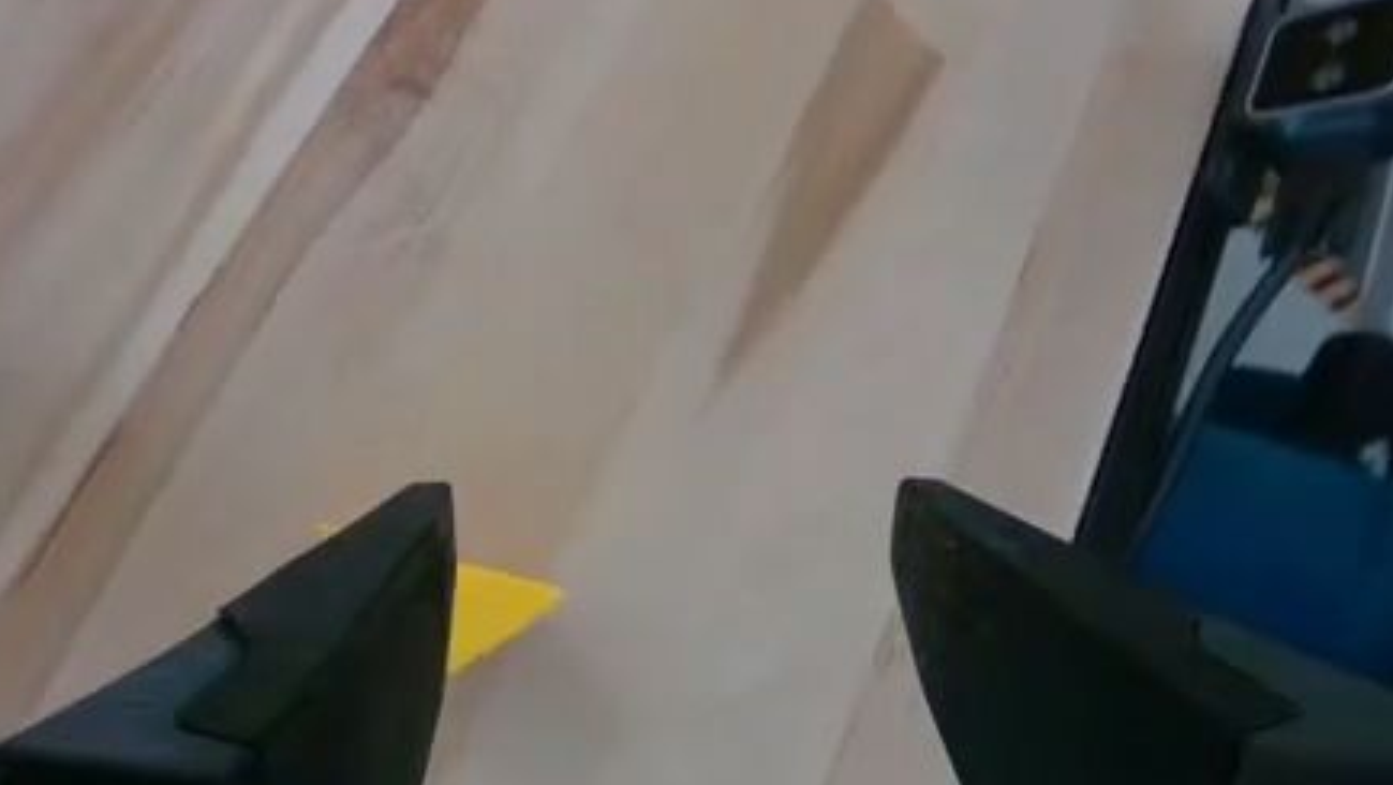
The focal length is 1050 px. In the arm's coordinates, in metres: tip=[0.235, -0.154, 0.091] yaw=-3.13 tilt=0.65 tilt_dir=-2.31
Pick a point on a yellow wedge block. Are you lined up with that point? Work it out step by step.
Yellow wedge block: at (503, 603)
Spot straight below the gripper: (396, 504)
Offset right in the picture ≈ 0.011 m
Offset up in the picture ≈ -0.016 m
Picture right, in the arm's axes = (cos(yaw), sin(yaw)) = (cos(-3.13), sin(-3.13)) = (-1.000, -0.012)
Picture up, in the arm's axes = (-sin(yaw), cos(yaw)) = (0.012, -1.000)
Move = offset right × picture right + offset up × picture up = 0.011 × (-1.000, -0.012) + (-0.016) × (0.012, -1.000) = (-0.011, 0.016) m
Target = tip + move = (0.235, -0.154) + (-0.011, 0.016) = (0.224, -0.138) m
Length of the move = √((-0.011)² + 0.016²) = 0.019 m
Lined up (within 0.02 m)? 0.019 < 0.02, so yes
